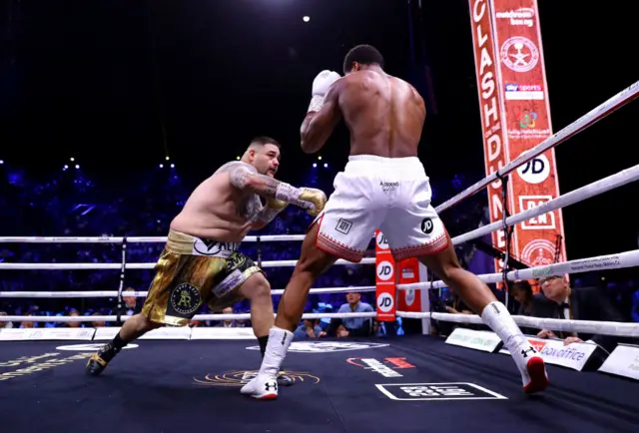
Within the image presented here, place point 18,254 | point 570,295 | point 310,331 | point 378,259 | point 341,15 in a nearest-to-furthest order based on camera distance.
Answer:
point 570,295
point 378,259
point 310,331
point 341,15
point 18,254

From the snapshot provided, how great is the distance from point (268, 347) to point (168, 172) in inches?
475

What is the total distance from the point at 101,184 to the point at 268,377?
12.3m

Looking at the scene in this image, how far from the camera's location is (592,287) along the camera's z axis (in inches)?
98.7

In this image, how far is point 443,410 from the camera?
1.30m

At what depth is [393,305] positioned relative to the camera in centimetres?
409

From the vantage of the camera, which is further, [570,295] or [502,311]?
[570,295]

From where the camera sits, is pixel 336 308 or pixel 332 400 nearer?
pixel 332 400

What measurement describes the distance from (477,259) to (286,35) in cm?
577

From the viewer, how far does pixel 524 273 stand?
2.23 meters

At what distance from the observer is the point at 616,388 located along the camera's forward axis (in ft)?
5.16

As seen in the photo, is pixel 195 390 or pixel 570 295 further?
pixel 570 295

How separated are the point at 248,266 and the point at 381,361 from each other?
2.69 ft

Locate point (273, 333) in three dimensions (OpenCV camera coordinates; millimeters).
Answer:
(-157, 397, 1623)

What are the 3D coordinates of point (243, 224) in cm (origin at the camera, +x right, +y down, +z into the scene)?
(-35, 4, 221)

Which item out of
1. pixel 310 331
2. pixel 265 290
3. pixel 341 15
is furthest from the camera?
pixel 341 15

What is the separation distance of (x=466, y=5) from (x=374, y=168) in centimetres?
696

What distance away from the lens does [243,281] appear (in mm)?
2129

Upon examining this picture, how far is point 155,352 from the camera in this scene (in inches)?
117

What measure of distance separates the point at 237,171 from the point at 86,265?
100 inches

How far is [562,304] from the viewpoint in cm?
289

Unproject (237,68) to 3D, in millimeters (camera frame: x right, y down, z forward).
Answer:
(-1643, -2958, 9570)

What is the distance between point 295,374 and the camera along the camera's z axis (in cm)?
201
